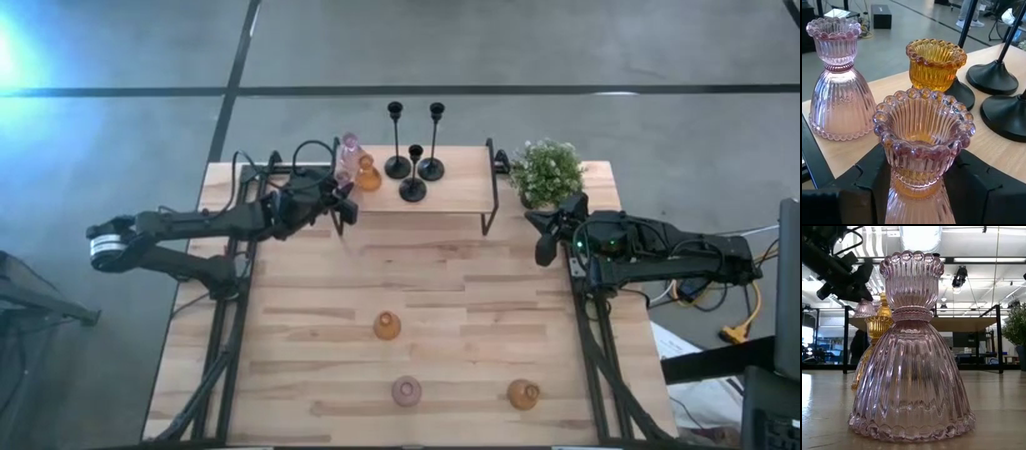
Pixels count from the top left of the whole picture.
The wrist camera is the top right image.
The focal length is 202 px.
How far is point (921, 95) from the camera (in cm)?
9.2
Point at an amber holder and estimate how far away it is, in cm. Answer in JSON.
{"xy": [934, 63], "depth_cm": 12.1}
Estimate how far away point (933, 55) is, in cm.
12.9
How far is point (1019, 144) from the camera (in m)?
0.20
